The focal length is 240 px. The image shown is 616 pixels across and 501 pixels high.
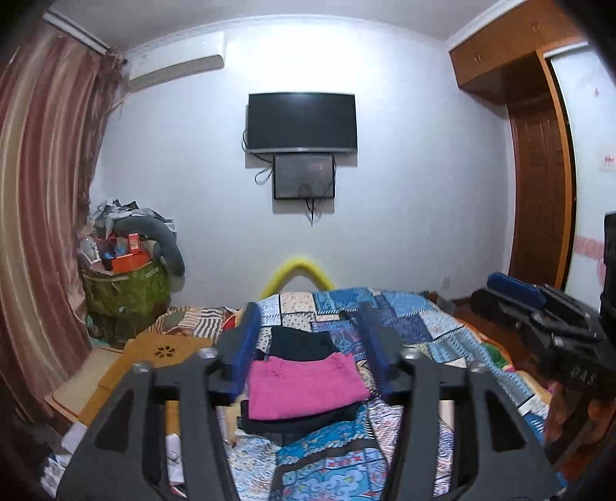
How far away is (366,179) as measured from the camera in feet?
5.199

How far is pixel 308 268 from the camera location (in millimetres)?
1652

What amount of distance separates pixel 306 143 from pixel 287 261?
2.685 ft

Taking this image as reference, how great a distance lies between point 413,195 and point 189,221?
165.4 cm

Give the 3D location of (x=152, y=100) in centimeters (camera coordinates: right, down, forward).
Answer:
(-124.1, -117.4, 129.5)

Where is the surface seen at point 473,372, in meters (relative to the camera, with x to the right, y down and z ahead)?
(0.060, 0.045, 0.062)

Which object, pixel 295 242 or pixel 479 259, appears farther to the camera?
pixel 479 259

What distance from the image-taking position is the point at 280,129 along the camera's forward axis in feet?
4.578

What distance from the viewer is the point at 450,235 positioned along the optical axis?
1.744 meters

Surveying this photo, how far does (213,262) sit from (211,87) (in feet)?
4.296

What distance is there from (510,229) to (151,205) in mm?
3267

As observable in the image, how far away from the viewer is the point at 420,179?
1618mm

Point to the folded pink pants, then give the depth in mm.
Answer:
(303, 387), 451 mm

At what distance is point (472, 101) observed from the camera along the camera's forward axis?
1.500 m

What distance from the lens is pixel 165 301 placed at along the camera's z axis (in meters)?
1.462

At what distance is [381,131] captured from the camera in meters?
1.518

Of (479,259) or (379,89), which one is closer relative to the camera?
(379,89)

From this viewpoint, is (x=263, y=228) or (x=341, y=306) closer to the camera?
(x=341, y=306)
